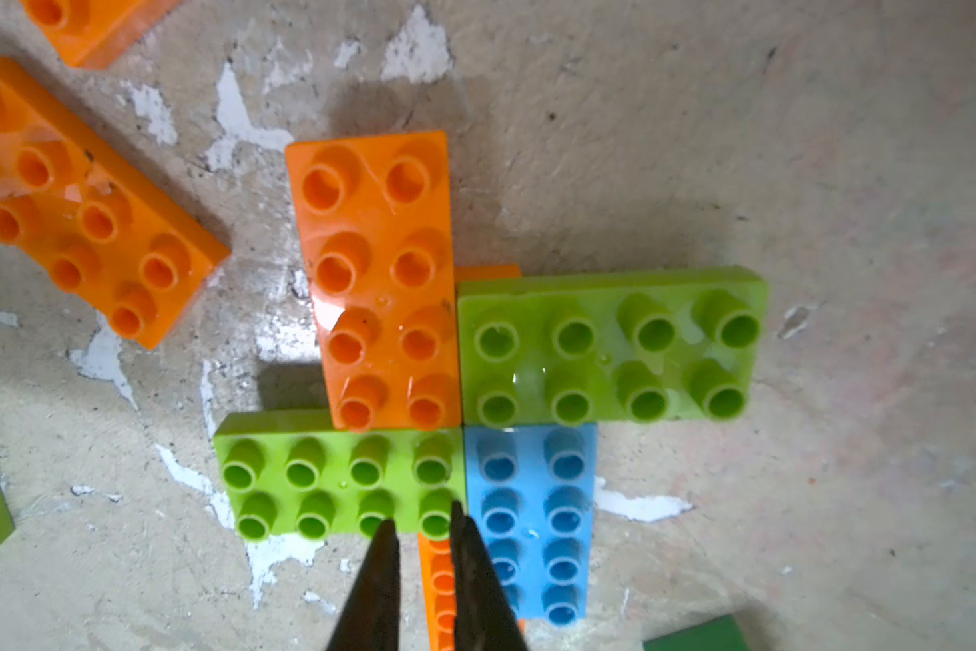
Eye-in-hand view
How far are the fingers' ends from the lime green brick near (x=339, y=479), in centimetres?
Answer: 3.1
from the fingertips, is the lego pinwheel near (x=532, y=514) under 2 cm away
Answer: no
